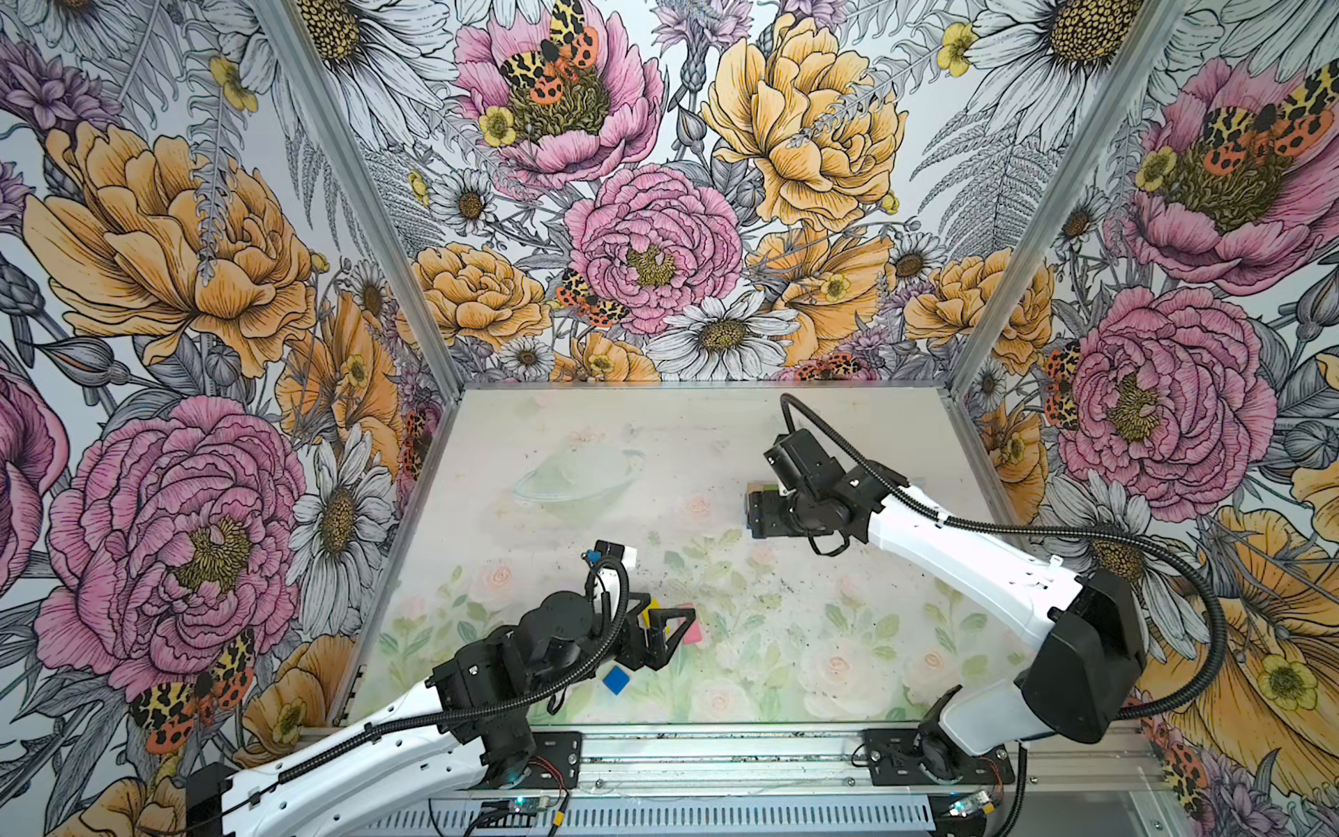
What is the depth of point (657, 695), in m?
0.81
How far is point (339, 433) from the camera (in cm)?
86.7
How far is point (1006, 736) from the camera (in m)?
0.57
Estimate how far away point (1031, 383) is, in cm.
102.3
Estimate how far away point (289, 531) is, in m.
0.76
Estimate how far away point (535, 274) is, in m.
1.06
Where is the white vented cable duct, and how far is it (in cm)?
(657, 817), 71.8 cm
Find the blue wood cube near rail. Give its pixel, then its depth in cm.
(616, 680), 82.1 cm
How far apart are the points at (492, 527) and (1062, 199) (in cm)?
118.7
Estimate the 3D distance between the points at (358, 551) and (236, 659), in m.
0.26
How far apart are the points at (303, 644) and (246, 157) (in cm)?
67.5
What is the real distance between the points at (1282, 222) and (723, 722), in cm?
93.2
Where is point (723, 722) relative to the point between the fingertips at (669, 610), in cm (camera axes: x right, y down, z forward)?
7.8, 19.1, 7.4
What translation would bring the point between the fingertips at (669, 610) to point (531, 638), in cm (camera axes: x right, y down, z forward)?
-13.0, -3.9, -19.9
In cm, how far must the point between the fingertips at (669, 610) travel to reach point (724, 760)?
25.3
